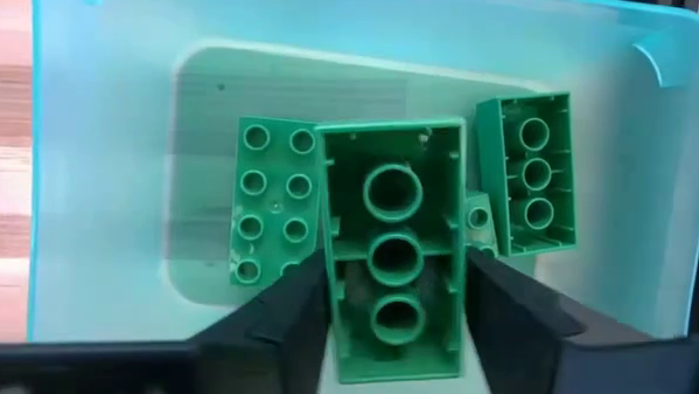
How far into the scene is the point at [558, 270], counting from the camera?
0.182 m
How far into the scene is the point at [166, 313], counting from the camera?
0.164 m
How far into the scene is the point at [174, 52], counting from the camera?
0.155 m
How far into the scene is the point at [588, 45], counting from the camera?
0.172 m
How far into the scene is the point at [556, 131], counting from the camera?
0.156 m
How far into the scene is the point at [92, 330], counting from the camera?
0.161 m
